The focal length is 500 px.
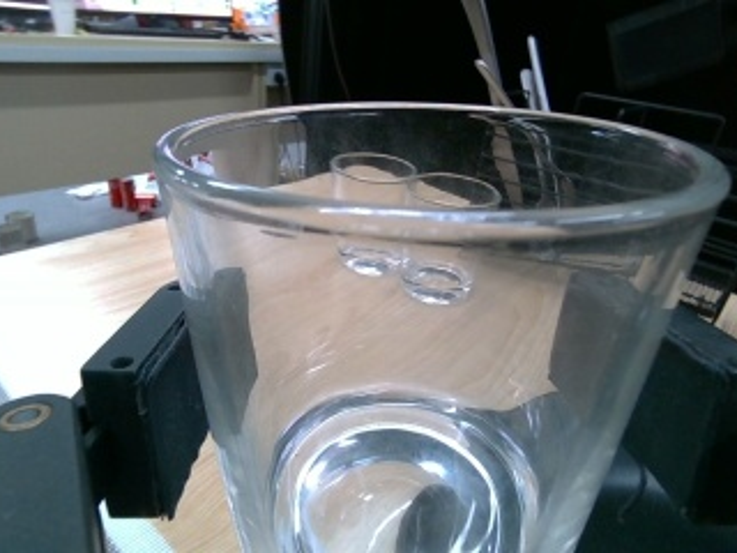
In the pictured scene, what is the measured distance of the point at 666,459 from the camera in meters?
0.08

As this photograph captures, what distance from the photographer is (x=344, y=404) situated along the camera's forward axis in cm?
6.3

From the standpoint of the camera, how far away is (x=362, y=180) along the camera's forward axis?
0.422ft

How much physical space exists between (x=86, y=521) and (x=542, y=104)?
18.87 inches

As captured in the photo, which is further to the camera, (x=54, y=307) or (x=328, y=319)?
(x=54, y=307)

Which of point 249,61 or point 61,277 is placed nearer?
point 61,277

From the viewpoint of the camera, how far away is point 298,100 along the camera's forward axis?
5.238 ft

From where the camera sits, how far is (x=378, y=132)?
0.12 metres

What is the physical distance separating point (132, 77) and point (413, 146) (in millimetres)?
1661

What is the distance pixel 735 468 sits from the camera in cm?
7.1

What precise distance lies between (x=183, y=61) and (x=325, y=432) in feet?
5.86

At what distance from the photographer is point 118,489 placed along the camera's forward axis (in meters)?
0.07

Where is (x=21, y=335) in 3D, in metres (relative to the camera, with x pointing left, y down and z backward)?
(0.218, 0.037, -0.306)

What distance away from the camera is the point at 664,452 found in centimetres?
7.8

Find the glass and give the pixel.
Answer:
[434,346]

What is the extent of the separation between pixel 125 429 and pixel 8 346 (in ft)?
0.97

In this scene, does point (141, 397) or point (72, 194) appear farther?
point (72, 194)

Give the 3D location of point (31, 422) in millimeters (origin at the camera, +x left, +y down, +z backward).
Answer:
(41, 18, -60)
